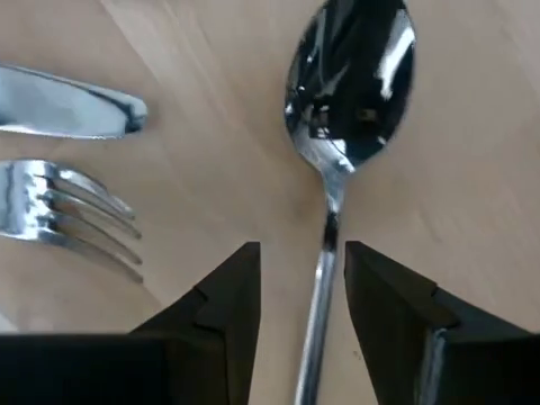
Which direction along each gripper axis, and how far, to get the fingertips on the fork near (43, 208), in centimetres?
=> Left by 8.3 cm; up by 1.2 cm; forward by 1.3 cm.
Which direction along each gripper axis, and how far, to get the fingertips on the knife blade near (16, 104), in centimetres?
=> Left by 8.6 cm; up by 4.4 cm; forward by 1.7 cm.
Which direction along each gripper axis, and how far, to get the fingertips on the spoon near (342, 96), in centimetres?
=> Right by 1.0 cm; up by 4.7 cm; forward by 0.9 cm.
